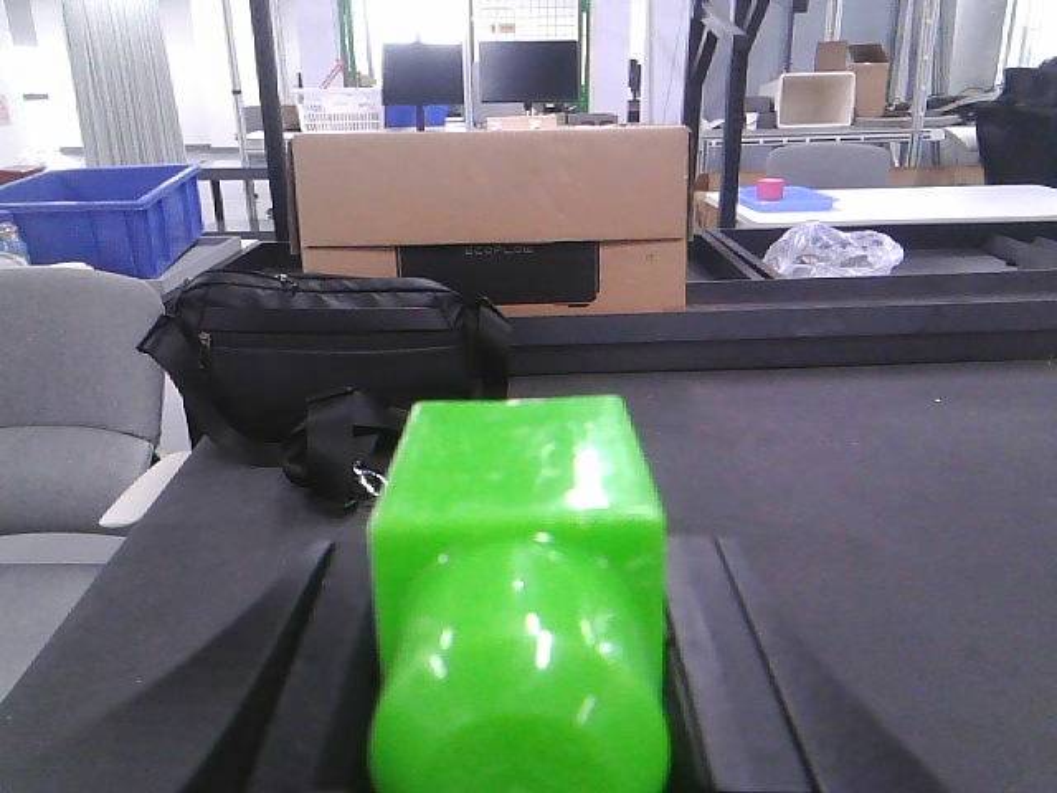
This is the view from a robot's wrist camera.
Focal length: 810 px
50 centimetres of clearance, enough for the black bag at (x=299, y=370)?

Yes.

